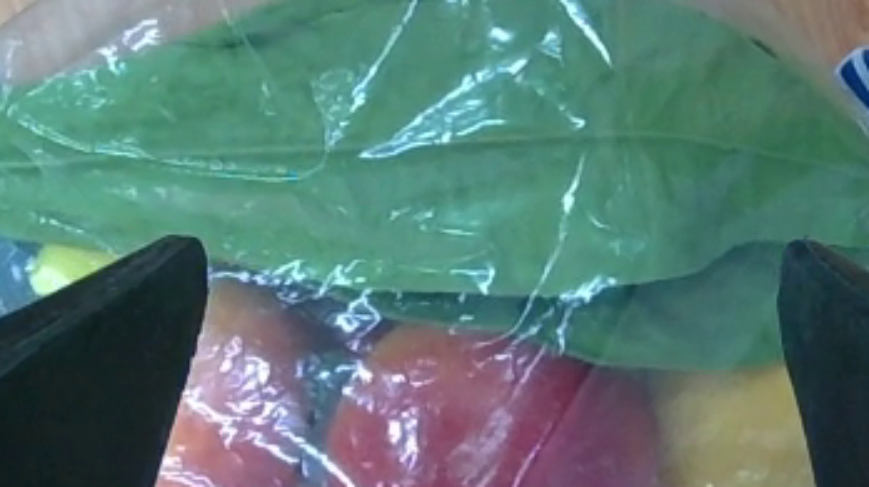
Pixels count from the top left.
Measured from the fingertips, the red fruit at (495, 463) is 7.1 centimetres away.
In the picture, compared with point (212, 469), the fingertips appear higher.
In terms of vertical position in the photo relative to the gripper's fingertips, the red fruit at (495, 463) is further down.
